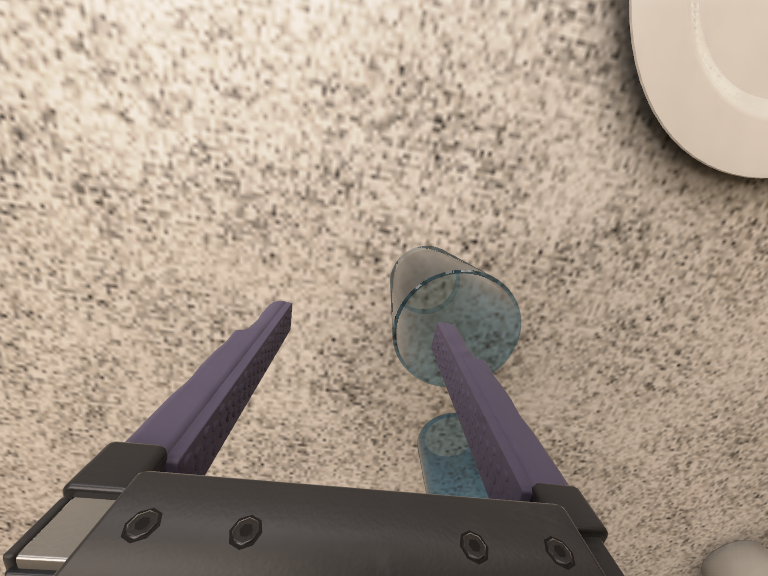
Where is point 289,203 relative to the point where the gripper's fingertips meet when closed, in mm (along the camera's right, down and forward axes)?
(-63, -87, 63)

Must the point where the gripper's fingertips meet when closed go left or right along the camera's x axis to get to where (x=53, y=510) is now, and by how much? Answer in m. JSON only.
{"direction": "left", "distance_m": 0.047}

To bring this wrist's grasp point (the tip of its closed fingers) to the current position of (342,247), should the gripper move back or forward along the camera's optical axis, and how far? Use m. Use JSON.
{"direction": "forward", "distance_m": 0.075}

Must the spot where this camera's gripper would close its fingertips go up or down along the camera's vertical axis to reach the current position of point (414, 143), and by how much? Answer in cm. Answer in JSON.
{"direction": "up", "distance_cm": 13.0}

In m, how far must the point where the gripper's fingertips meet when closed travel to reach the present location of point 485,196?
0.148

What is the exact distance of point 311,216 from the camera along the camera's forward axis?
0.233 m

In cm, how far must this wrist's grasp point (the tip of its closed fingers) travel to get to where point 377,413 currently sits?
16.6

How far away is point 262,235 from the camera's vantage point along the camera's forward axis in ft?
0.774

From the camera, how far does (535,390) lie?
0.295 m

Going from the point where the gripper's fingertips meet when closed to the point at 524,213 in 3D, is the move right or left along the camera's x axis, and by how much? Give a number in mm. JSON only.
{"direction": "right", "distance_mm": 126}

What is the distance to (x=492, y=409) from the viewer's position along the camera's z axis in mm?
100

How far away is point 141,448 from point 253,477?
1.028 ft

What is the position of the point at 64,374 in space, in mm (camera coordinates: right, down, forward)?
(-290, 78, 266)

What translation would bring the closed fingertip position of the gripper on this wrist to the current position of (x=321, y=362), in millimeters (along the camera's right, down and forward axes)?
(-47, 48, 108)

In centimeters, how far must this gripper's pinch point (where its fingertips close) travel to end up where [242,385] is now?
7.8

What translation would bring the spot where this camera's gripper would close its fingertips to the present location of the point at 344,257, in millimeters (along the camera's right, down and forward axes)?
(-22, -47, 78)

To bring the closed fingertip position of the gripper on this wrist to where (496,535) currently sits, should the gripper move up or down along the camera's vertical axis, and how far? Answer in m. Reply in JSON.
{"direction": "down", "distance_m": 0.022}

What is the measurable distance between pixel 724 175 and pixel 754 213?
0.048 meters

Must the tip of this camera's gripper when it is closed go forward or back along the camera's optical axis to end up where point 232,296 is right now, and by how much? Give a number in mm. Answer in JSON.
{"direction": "forward", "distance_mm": 84}

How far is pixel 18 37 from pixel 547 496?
0.368 m
